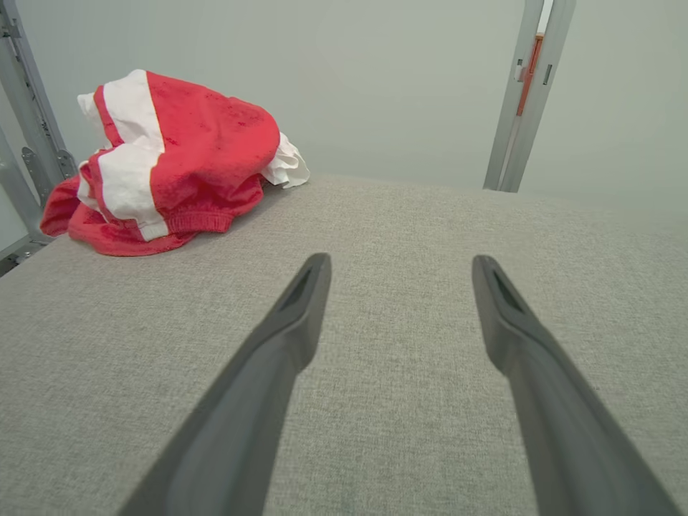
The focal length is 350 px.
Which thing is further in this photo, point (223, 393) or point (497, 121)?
point (497, 121)

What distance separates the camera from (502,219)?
360mm

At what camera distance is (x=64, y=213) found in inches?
15.66

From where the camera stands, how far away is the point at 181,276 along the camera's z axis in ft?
0.96

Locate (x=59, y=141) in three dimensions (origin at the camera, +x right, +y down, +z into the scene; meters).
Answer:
(-0.659, -0.272, 0.865)

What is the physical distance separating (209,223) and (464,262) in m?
0.23

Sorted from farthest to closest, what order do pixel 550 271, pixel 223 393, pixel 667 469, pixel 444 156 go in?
1. pixel 444 156
2. pixel 550 271
3. pixel 667 469
4. pixel 223 393

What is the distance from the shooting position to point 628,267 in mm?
286

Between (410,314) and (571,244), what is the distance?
7.78 inches

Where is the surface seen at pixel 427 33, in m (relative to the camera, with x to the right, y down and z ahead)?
(0.150, -0.408, 0.599)

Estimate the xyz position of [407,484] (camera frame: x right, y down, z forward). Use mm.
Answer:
(31, 110, 169)

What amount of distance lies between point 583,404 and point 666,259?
363mm

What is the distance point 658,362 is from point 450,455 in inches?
6.35

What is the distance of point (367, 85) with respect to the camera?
0.67m

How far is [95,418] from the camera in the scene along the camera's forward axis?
202 millimetres

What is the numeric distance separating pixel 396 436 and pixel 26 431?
0.20 m

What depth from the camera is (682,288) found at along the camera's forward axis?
0.858 feet

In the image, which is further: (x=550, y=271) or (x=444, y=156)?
(x=444, y=156)

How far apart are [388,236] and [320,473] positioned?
20.7 cm

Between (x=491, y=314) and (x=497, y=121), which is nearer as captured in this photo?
(x=491, y=314)

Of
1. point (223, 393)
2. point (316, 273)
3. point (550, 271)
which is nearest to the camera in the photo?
point (223, 393)

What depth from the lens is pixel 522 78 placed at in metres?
0.61

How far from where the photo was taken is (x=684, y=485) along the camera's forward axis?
0.504ft
